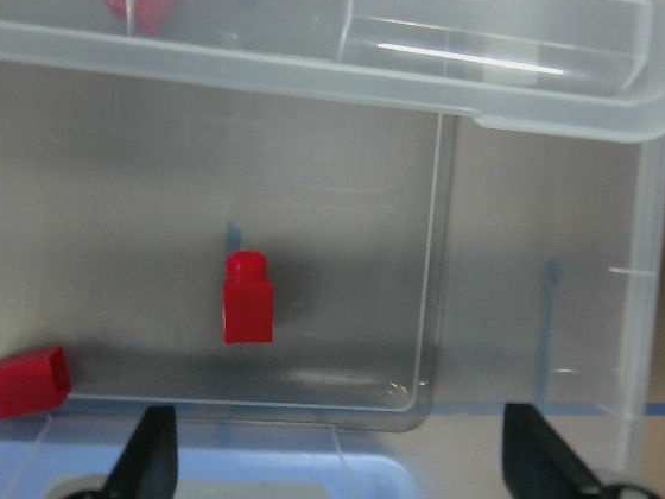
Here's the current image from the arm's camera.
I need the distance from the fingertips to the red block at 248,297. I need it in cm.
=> 19.0
